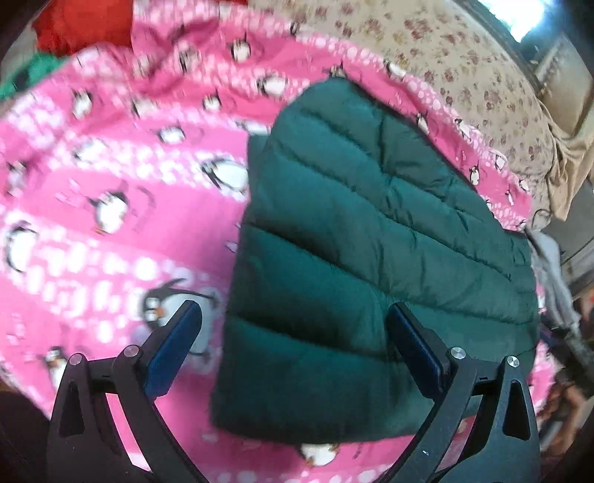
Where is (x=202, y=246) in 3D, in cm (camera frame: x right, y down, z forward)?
(-6.7, 0.2, 16.0)

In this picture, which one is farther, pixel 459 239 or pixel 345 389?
pixel 459 239

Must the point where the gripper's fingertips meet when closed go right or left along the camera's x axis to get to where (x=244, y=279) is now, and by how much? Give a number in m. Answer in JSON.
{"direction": "left", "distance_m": 0.021}

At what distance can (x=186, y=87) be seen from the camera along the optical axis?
1.004ft

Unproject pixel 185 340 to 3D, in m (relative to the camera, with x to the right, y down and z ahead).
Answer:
(-0.050, 0.045, 0.090)

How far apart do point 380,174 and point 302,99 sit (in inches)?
2.94

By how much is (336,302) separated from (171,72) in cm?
43.0

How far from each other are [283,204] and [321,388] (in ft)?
0.286

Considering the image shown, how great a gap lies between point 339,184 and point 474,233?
124mm

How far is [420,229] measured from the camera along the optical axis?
0.436 feet

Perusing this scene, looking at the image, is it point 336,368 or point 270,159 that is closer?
point 336,368

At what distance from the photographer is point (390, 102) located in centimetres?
34.4

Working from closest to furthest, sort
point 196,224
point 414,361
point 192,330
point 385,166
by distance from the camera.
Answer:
point 414,361
point 192,330
point 385,166
point 196,224

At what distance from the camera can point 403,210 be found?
0.133 m

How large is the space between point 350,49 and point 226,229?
401 millimetres

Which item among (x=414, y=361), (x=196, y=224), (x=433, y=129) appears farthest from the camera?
(x=433, y=129)

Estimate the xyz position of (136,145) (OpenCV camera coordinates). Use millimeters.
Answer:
(-189, -118, 208)

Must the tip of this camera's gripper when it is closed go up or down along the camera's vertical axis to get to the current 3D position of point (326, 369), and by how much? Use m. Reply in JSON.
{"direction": "down", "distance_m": 0.020}

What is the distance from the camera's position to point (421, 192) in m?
0.143

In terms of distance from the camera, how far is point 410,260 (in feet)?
0.404

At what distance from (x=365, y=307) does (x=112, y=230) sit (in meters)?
0.186

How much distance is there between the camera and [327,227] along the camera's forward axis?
114mm

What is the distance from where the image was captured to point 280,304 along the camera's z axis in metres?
0.096

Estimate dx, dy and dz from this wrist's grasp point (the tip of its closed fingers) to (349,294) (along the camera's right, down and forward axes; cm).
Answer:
(2.7, -1.1, -2.5)

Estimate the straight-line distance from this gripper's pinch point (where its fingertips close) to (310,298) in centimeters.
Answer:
3.4

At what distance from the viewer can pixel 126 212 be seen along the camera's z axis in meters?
0.151

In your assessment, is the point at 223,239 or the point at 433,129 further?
the point at 433,129
